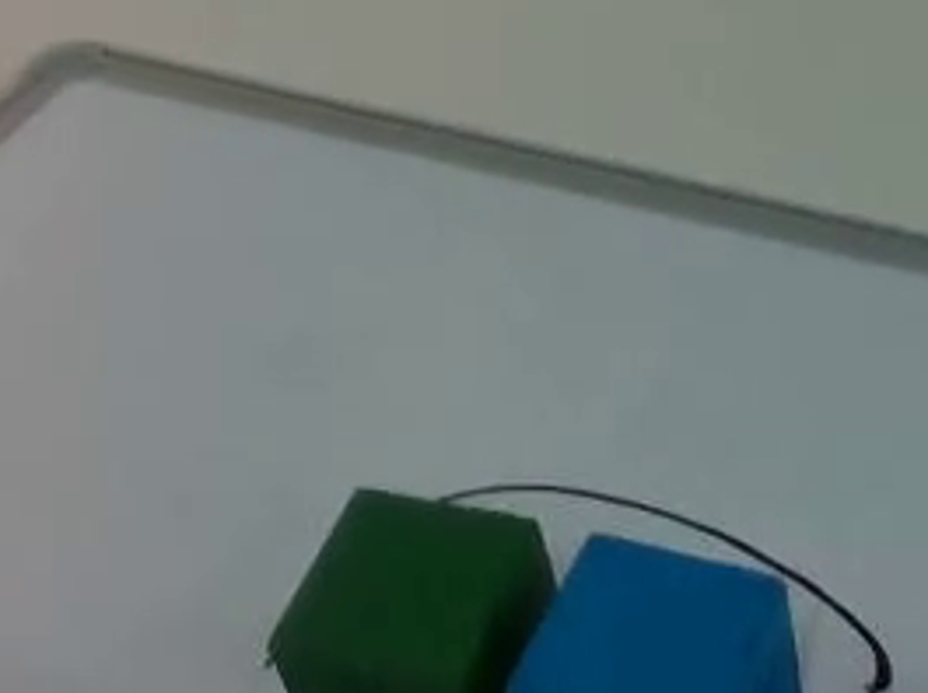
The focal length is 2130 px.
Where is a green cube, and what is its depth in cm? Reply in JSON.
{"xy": [411, 638], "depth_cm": 48.2}
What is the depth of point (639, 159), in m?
0.680
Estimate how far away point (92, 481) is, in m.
0.600
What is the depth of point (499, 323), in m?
0.628
